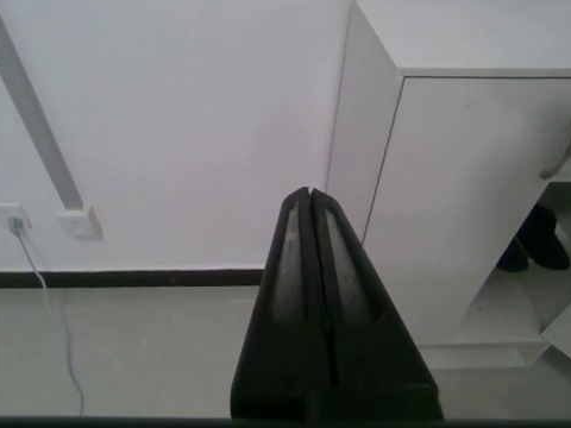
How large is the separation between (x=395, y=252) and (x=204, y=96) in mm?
451

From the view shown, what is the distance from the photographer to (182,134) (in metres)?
0.80

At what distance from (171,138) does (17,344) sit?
720 mm

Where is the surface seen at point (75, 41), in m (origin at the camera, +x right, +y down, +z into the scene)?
(-0.358, -0.295, 0.657)

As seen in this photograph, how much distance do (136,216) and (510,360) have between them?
3.399 feet

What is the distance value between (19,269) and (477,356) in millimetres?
1263

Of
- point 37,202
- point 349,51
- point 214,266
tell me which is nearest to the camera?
point 349,51

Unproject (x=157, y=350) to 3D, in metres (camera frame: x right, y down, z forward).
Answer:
(-0.336, 0.357, 1.011)

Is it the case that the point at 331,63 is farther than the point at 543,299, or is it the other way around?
the point at 543,299

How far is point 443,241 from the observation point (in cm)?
63.0

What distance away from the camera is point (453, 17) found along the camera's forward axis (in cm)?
52.4

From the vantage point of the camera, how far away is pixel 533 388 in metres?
1.00

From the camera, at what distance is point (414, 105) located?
0.44m

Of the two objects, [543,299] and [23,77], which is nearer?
[23,77]

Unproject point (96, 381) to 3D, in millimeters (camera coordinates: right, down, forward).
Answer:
(-470, 416, 953)

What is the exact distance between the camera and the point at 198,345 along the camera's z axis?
40.23 inches

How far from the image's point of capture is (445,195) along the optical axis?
553 millimetres

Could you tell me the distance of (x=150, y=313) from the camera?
1077mm

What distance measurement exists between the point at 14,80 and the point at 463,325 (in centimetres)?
107.4

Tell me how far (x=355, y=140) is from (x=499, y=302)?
2.140ft

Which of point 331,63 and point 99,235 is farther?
point 99,235

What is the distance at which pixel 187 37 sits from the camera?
2.183ft

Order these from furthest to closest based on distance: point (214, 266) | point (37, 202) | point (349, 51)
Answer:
point (214, 266), point (37, 202), point (349, 51)
